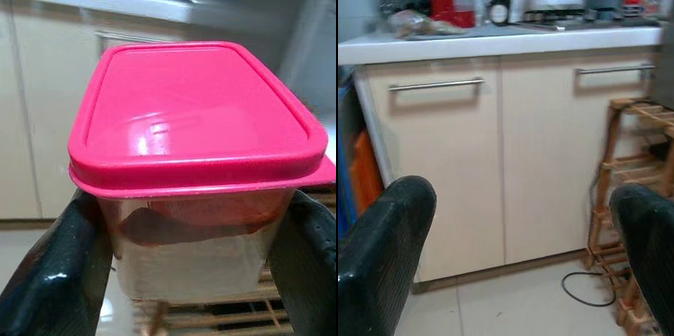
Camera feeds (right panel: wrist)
Measured from the camera, the spot at 574,186 is 83 cm away.
Behind the spot at 632,171, at a greater camera distance, sits the spot at 477,265, by 15 cm.
Along the camera's viewing axis, the spot at 554,13 is 87 cm out.
As far as I can tell, the spot at 657,91 is 68 cm from the camera.
The z-distance from the camera to the spot at 559,233 is 93 cm.
Seen from the camera, the spot at 620,118 lies at a depth of 72 cm.
